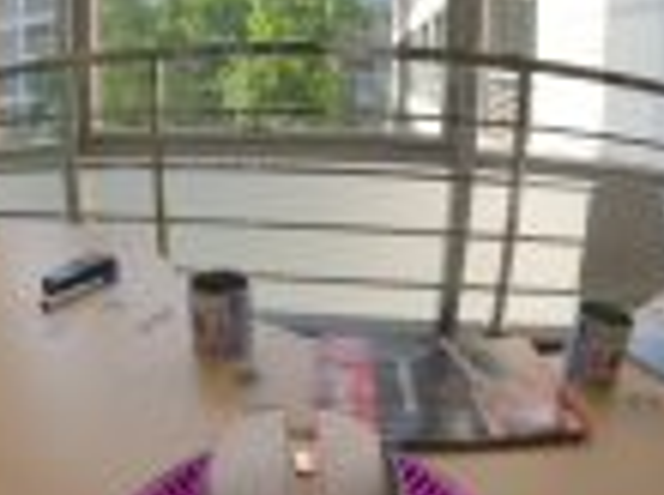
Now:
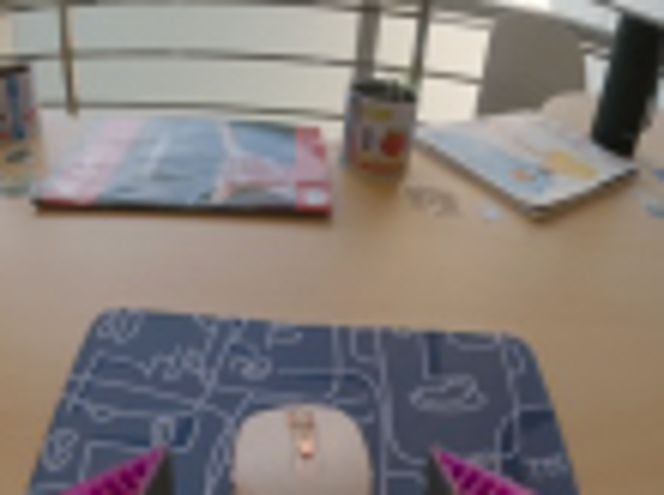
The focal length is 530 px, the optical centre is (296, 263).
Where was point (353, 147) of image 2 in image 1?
[581, 366]
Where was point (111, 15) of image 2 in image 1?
[207, 181]
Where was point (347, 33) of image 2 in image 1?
[442, 202]
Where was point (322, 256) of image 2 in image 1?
[599, 476]
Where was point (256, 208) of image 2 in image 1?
[531, 437]
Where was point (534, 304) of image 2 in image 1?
out of view
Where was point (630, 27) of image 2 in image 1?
out of view
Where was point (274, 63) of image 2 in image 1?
[371, 233]
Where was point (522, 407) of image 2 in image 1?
out of view
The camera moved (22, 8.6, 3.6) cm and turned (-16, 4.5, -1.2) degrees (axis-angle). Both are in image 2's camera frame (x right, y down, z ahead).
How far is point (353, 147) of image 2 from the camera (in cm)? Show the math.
Match in image 1: (581, 366)
Lens distortion: too large to triangulate
Estimated depth: about 52.5 cm
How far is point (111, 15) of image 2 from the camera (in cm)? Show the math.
Match in image 1: (207, 181)
Lens distortion: too large to triangulate
Estimated depth: about 175.9 cm
